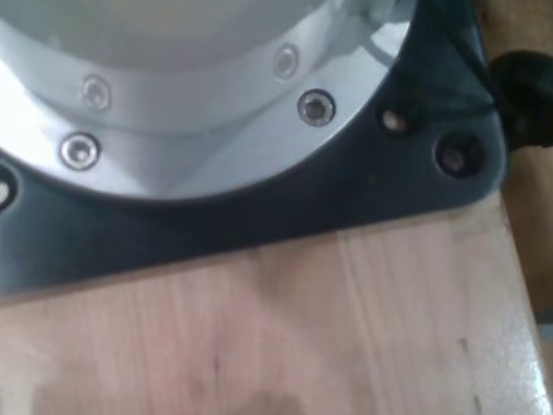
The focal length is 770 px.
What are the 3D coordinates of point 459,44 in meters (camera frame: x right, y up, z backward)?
(0.042, 0.038, -0.183)

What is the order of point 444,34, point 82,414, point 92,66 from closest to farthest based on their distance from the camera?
point 92,66
point 82,414
point 444,34

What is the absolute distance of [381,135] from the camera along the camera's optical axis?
0.190m

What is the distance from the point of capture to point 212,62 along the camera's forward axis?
5.63 inches

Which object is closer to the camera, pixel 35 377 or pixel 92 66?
pixel 92 66

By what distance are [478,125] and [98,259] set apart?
0.098 m

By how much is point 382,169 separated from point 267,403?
0.062 m

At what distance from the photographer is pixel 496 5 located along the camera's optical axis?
3.414ft

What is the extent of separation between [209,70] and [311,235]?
55 mm

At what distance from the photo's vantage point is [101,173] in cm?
17.0

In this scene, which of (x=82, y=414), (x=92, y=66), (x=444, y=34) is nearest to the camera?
(x=92, y=66)

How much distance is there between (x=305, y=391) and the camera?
0.594ft

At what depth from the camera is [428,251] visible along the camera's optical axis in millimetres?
190

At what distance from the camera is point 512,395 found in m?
0.186

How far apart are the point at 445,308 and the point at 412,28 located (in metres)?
0.069

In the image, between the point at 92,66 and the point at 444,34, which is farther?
the point at 444,34

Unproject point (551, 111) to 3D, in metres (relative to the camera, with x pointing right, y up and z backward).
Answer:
(0.066, 0.023, -0.190)

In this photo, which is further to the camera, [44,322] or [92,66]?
[44,322]

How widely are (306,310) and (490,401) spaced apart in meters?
0.049

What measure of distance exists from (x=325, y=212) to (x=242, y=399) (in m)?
0.048

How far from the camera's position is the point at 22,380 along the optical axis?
6.87 inches

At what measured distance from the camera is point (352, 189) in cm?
18.7

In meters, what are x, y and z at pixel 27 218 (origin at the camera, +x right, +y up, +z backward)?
(-0.058, -0.003, -0.177)
